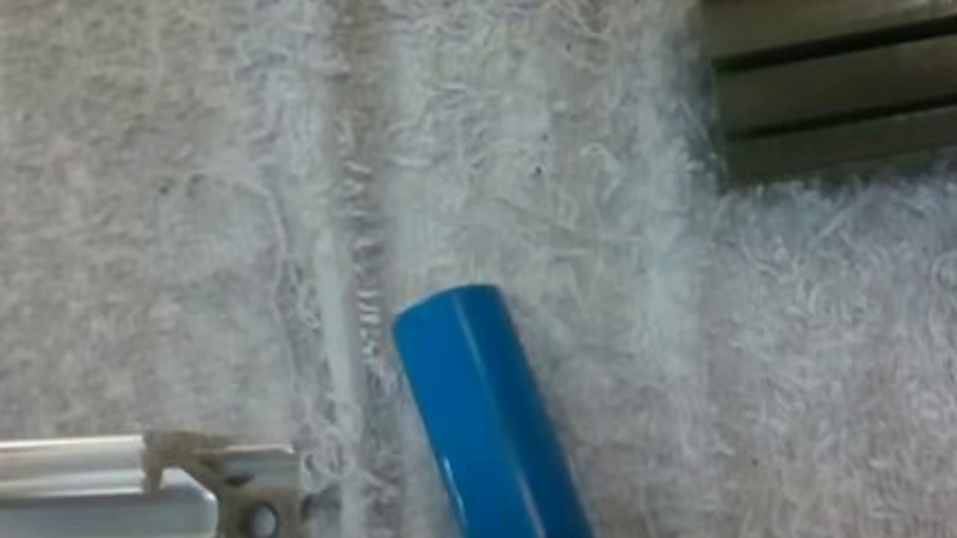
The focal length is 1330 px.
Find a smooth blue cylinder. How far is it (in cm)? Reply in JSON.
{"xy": [514, 510], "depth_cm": 18.9}
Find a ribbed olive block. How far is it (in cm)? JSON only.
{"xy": [857, 20], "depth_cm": 17.6}
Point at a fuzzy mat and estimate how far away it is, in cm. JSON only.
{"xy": [132, 82], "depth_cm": 23.3}
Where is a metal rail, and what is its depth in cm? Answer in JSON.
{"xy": [88, 523], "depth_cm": 19.2}
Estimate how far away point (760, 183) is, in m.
0.208
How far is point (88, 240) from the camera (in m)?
0.227
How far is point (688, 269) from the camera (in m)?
0.208
